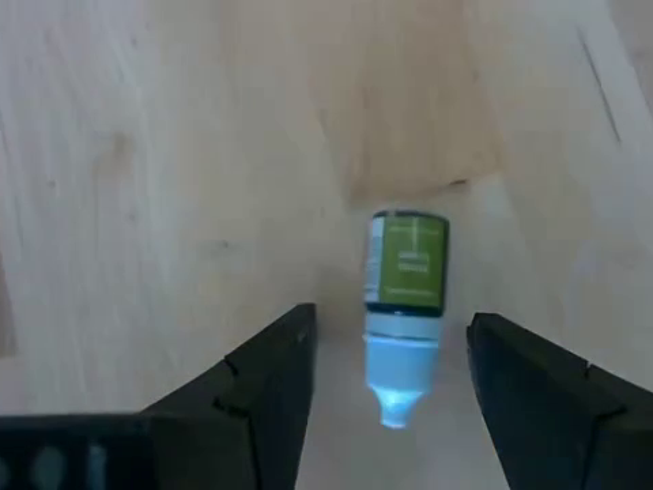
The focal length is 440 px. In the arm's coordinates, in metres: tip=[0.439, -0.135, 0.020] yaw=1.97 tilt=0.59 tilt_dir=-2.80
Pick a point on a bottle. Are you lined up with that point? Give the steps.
Bottle: at (407, 313)
Where the gripper would land: (395, 325)
Gap right in the image: about 0.002 m
Gap up in the image: about 0.002 m
Image right, in the arm's axes = (cos(yaw), sin(yaw)) = (cos(1.97), sin(1.97)) = (-0.389, 0.921)
Image up, in the arm's axes = (-sin(yaw), cos(yaw)) = (-0.921, -0.389)
Move = gap right * image right + gap up * image up = 0.002 * (-0.389, 0.921) + 0.002 * (-0.921, -0.389) = (-0.003, 0.001) m
Target = tip + move = (0.439, -0.135) + (-0.003, 0.001) = (0.436, -0.134) m
Distance to move = sqrt((-0.003)^2 + 0.001^2) = 0.003 m
Lined up (within 0.02 m)? 0.003 < 0.02, so yes
